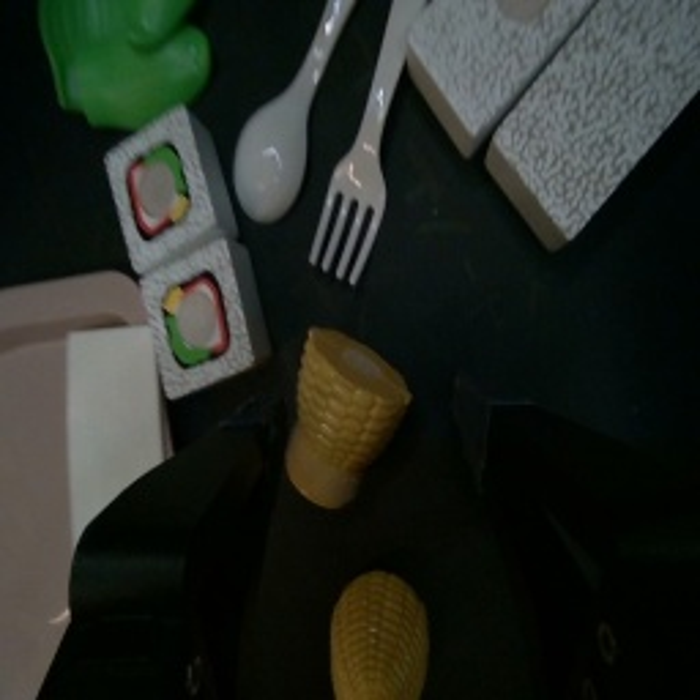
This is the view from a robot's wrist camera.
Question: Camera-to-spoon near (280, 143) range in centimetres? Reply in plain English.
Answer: Close to 14.7 centimeters.

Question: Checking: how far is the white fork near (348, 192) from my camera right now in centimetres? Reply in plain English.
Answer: 14.8 centimeters or so.

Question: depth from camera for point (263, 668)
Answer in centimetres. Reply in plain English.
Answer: The camera is 16.2 centimeters from point (263, 668).

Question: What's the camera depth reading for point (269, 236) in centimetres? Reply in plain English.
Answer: Around 15.7 centimeters.

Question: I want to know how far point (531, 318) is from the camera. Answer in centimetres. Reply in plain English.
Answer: 14.1 centimeters, roughly.

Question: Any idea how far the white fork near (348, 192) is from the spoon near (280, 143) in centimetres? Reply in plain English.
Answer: They're about 2.6 centimeters apart.

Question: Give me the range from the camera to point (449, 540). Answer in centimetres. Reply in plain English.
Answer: Depth: 14.9 centimeters.

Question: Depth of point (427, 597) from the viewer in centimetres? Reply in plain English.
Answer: 15.1 centimeters or so.

